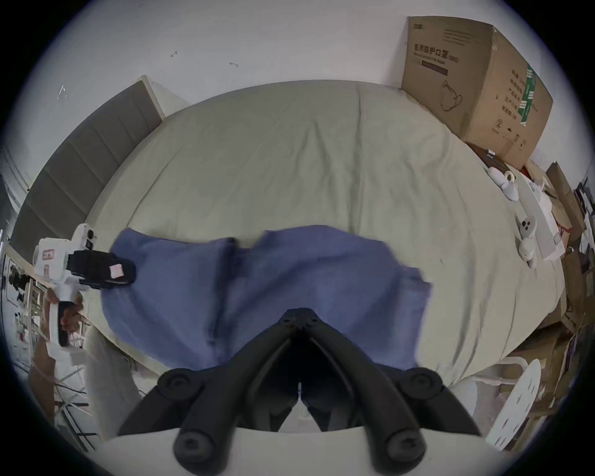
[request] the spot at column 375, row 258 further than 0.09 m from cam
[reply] Yes
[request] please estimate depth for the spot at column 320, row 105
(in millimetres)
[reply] Roughly 440 mm.
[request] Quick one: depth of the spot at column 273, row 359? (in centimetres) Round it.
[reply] Estimated at 6 cm.
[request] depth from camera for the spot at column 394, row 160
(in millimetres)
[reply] 288 mm or so.
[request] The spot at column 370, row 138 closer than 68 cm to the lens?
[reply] Yes
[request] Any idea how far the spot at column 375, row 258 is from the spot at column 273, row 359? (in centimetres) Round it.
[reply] Looks like 17 cm.
